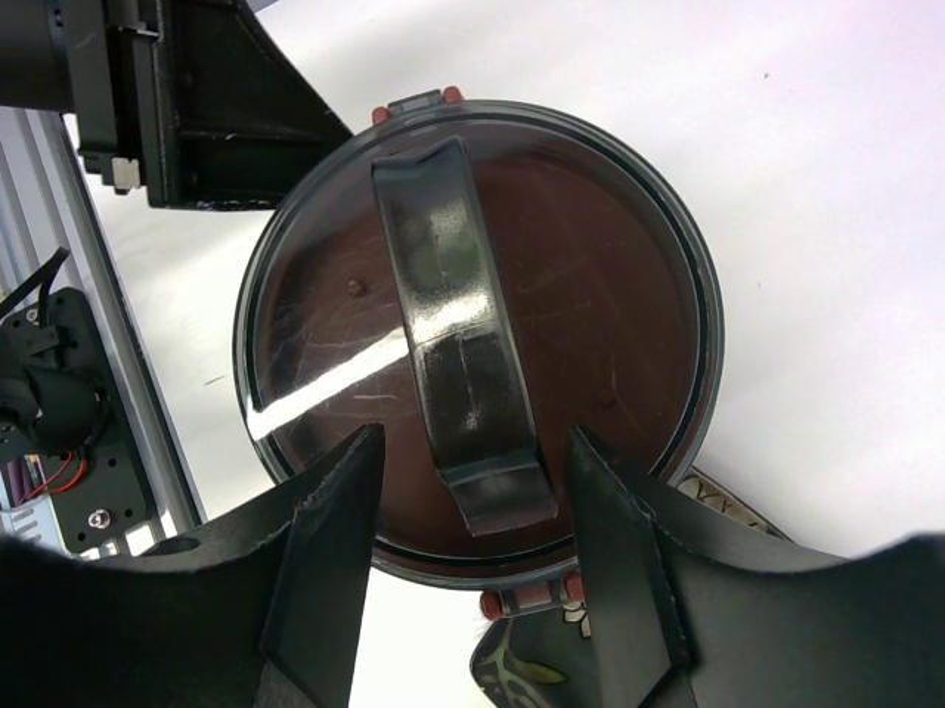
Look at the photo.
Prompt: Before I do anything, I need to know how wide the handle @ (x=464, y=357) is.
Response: Just about 2.1 centimetres.

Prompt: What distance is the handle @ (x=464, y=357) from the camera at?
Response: Somewhere near 12.0 centimetres.

